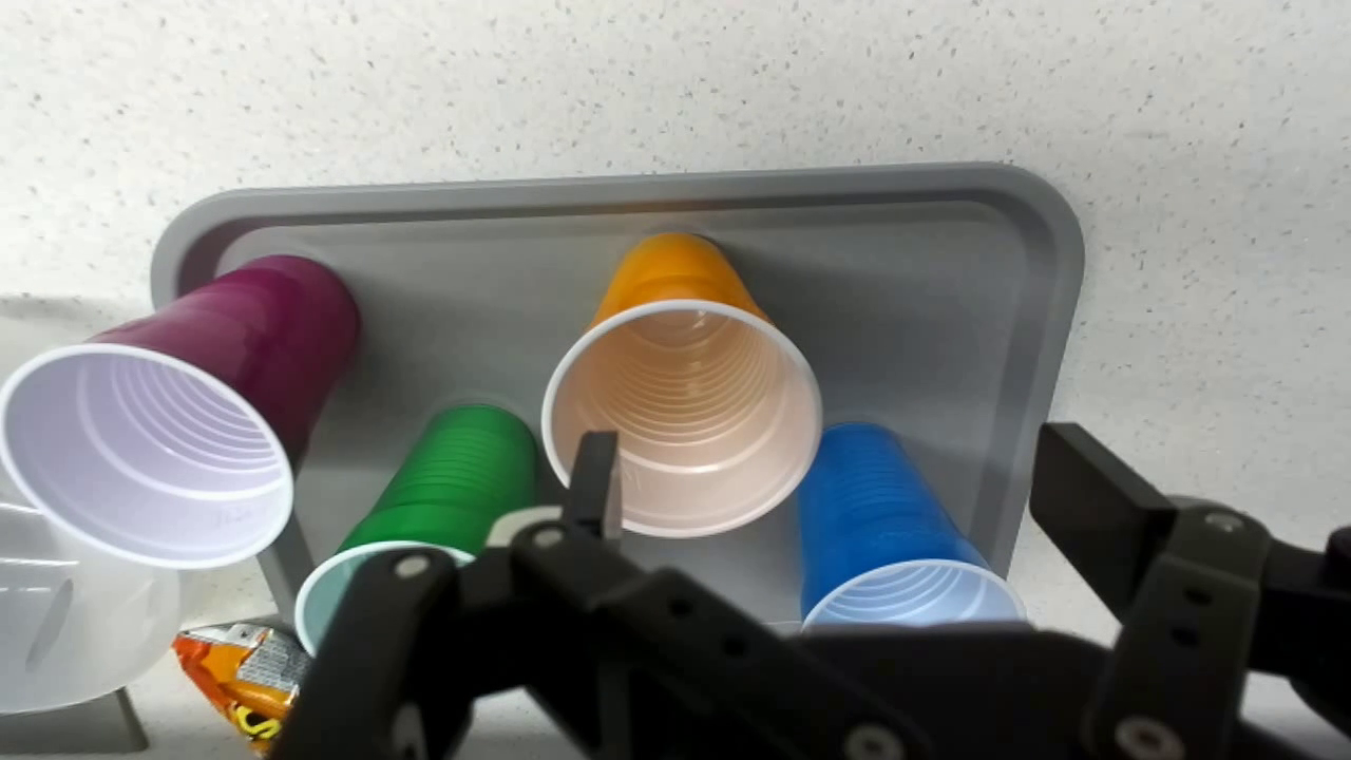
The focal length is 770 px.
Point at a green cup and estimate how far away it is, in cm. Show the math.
Pixel: (461, 481)
Endpoints: (296, 626), (524, 425)
Size in pixels = √((524 - 296)² + (626 - 425)²) = 304 px
True size ≈ 13.6 cm
Depth = focal length × true size / size in pixels = 770 × 13.6 / 304 = 34.4 cm
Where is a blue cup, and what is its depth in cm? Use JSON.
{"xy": [893, 566], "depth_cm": 29.1}
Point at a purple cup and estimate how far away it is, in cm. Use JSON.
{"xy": [156, 415], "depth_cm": 30.3}
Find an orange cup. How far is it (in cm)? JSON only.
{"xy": [682, 373], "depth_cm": 35.4}
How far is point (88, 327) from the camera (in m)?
0.362
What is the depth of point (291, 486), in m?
0.262
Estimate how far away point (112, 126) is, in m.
0.317
